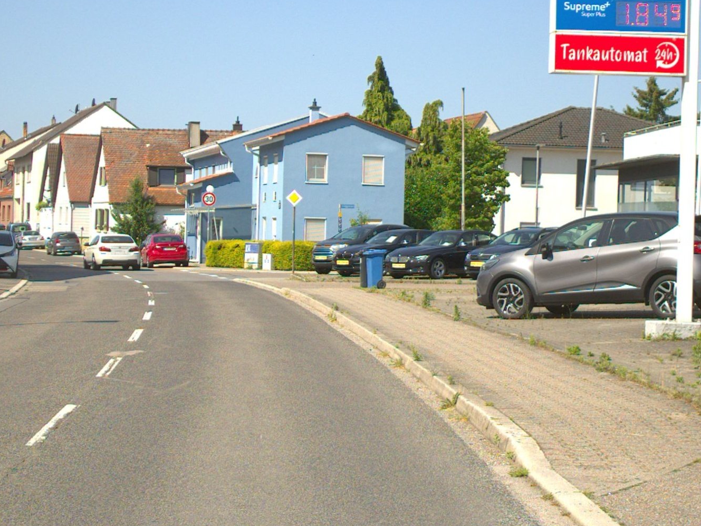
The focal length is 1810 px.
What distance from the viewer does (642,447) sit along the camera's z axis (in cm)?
1213

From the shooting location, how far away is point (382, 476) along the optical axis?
11.2m

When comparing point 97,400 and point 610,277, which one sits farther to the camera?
point 610,277

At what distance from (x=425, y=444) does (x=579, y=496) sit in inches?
112

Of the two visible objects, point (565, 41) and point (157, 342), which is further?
point (157, 342)

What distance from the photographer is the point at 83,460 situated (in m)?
11.8

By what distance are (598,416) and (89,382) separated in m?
5.85

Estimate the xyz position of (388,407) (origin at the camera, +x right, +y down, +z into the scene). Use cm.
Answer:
(32, 122, 1534)

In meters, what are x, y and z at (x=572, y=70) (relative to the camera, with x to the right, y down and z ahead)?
(2.62, -2.26, 21.39)

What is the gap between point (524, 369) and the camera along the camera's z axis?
18036 millimetres

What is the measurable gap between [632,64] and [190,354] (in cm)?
627

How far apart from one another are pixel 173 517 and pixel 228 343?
1423 cm

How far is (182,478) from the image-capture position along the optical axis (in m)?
10.9

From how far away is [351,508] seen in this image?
9776 millimetres

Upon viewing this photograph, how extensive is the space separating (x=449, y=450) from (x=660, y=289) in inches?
565

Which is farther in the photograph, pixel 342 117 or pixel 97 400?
pixel 342 117

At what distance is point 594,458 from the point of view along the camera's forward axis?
11537 mm

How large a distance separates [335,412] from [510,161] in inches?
1986

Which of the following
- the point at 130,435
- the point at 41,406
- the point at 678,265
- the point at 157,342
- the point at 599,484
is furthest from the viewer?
the point at 678,265

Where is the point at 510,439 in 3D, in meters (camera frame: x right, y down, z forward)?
(1.11, 1.21, 12.51)

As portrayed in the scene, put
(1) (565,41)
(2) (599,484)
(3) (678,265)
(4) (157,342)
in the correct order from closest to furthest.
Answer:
(2) (599,484)
(1) (565,41)
(4) (157,342)
(3) (678,265)

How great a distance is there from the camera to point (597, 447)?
471 inches

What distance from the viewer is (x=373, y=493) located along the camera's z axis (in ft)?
34.4
